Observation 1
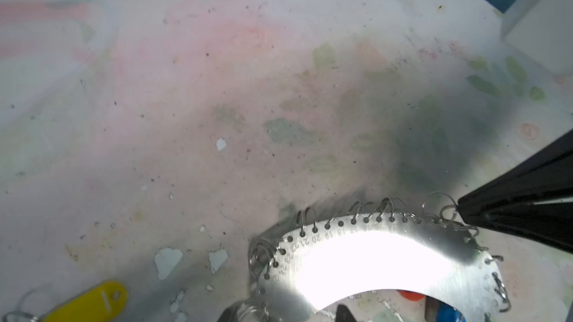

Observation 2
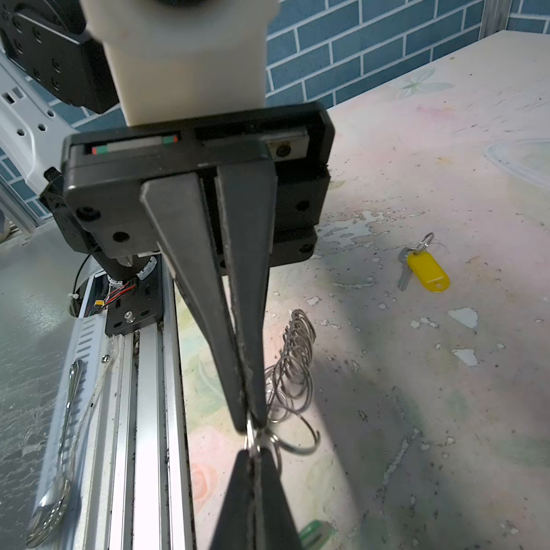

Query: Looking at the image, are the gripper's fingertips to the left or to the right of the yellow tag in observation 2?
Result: left
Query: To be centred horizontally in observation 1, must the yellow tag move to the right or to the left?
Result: right
